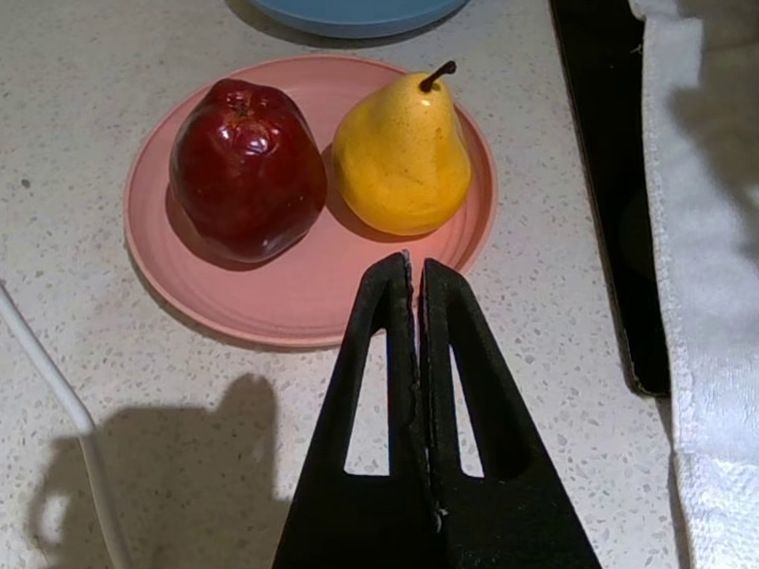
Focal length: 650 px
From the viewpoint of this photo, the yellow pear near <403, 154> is 31 centimetres away.
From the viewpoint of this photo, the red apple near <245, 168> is 28 centimetres away.
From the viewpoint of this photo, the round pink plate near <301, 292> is 33 centimetres away.
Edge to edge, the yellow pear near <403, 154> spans 7 centimetres.
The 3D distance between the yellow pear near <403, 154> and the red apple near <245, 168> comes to 8 centimetres.
